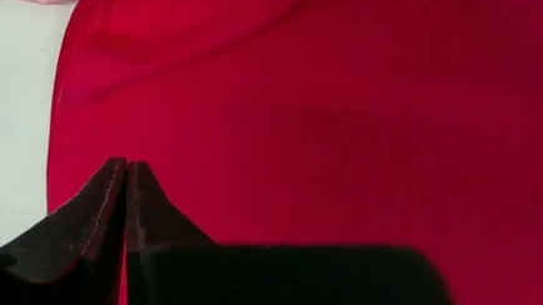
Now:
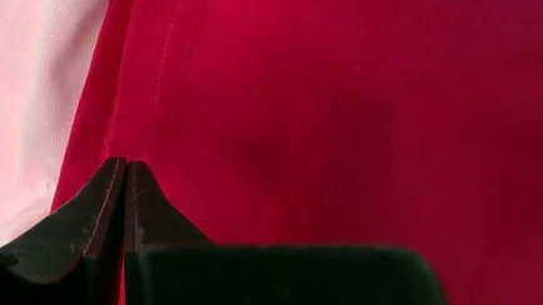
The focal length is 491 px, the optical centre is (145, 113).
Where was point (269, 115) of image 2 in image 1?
out of view
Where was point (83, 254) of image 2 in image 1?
on the gripper
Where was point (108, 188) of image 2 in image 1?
on the gripper
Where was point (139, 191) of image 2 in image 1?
on the gripper
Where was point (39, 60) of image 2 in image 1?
out of view
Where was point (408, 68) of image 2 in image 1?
out of view
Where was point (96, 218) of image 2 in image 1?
on the gripper
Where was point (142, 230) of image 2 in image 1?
on the gripper
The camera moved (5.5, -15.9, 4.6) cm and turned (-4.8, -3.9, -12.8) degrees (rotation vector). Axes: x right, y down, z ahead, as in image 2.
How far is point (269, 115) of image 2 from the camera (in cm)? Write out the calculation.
Match in image 1: out of view, so can't triangulate
Estimated depth ~ 14.9 cm
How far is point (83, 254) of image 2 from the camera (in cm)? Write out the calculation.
Match in image 1: it moves with the camera, so can't triangulate
Estimated depth ~ 7.8 cm
